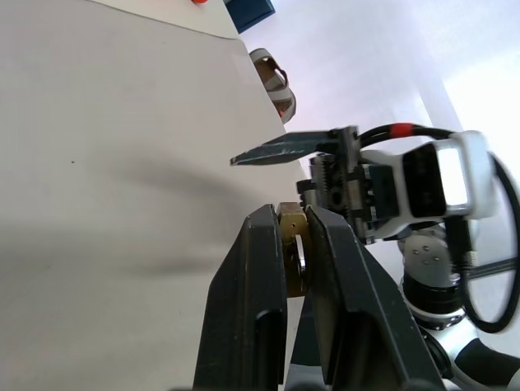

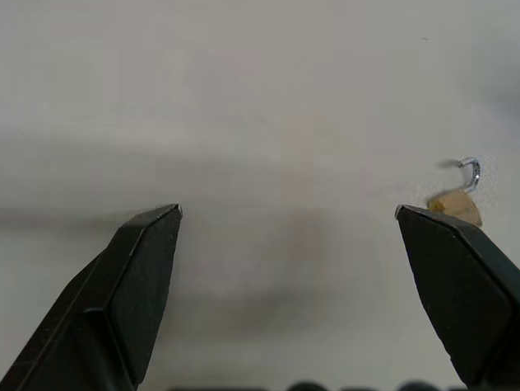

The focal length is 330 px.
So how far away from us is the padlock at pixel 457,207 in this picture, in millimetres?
approximately 161 millimetres
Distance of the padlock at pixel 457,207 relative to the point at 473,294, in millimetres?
approximately 110 millimetres
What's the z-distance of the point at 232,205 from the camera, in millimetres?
approximately 119 millimetres
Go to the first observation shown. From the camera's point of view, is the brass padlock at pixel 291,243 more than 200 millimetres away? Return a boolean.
false
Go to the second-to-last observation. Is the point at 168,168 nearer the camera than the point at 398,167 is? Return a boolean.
false
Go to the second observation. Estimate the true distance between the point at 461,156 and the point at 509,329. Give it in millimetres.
approximately 151 millimetres
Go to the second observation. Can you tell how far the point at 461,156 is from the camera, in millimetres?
approximately 185 millimetres
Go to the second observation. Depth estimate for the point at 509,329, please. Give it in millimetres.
approximately 59 millimetres
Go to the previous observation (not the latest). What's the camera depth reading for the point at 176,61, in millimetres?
approximately 375 millimetres
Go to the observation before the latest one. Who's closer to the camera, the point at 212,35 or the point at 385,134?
the point at 385,134
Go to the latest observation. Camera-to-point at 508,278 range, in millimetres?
approximately 61 millimetres
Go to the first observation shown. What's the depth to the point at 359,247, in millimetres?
approximately 74 millimetres
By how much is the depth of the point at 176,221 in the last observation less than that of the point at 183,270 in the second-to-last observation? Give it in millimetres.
137 millimetres
